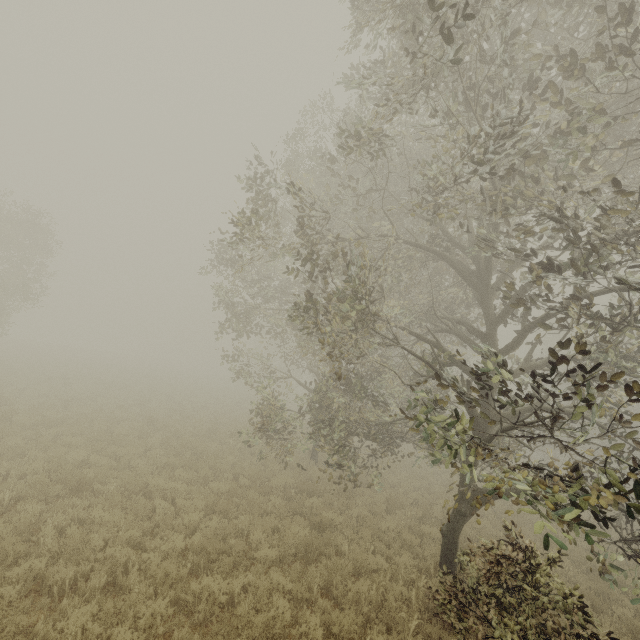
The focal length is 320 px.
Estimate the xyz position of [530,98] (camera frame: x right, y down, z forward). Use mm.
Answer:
(5139, -5408, 7812)

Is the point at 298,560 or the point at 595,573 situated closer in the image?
the point at 298,560

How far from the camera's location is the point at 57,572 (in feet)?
19.0

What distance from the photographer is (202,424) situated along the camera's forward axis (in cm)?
1822

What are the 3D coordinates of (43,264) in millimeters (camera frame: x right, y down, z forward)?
(-20292, -4073, 23484)

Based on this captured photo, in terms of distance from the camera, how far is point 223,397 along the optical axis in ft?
104

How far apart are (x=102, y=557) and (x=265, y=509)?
15.8 feet

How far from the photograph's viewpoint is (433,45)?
7.79 meters

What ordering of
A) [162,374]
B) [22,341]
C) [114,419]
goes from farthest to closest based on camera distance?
[22,341] → [162,374] → [114,419]

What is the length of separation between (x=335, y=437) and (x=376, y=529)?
2.86 meters

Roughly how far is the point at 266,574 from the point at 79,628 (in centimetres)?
386

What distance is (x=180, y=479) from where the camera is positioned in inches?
429

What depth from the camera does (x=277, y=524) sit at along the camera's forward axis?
30.1 feet

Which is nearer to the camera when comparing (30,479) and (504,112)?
(504,112)

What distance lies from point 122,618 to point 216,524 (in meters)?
2.99

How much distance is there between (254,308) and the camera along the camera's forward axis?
15.4 meters

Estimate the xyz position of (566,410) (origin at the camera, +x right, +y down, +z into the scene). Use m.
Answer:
(6.38, 2.34, 8.28)

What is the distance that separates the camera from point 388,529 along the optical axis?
10859mm

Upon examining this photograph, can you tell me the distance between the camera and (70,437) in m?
11.4

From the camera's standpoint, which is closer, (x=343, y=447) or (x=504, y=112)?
(x=504, y=112)

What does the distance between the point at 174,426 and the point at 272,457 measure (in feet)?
20.0

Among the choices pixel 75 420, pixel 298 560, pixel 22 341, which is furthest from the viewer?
pixel 22 341
